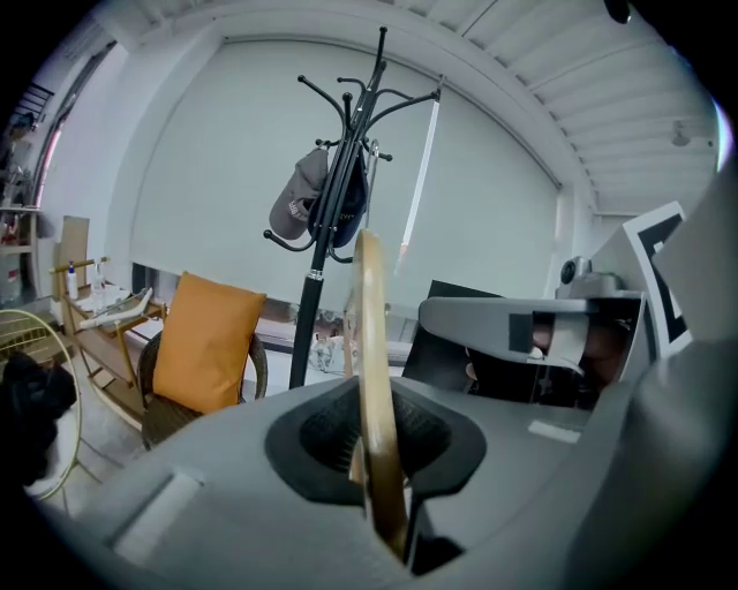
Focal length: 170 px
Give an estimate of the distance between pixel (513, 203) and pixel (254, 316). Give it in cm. 185.4 centimeters
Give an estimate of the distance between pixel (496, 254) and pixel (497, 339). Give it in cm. 136.9 centimeters
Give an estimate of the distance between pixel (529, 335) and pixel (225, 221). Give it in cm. 108.2 centimeters
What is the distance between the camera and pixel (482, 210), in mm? 1000 millimeters
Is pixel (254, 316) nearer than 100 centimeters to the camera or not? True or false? true
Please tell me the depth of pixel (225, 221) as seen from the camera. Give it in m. 0.691 meters
